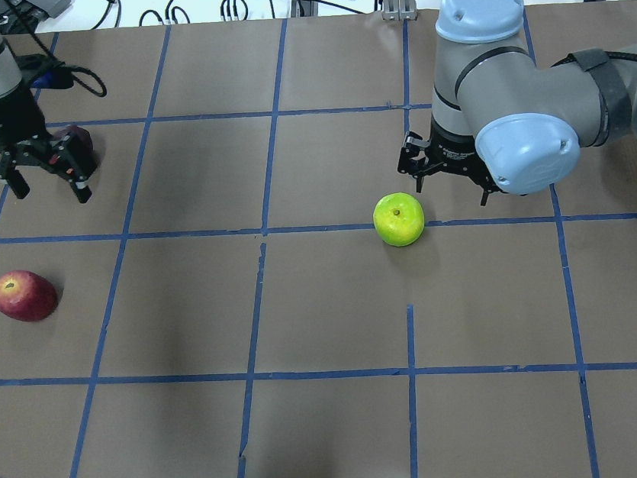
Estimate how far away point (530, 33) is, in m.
1.037
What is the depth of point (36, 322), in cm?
84.0
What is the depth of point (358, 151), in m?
0.947
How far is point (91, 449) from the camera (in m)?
0.766
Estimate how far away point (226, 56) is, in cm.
105.7
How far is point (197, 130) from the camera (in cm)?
98.9
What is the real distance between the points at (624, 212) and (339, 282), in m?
0.476
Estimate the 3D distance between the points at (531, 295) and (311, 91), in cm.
55.2
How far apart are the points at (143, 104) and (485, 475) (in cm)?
88.8
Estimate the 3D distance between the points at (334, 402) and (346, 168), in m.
0.395
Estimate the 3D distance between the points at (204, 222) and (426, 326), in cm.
41.6
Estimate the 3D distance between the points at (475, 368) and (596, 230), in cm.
30.2
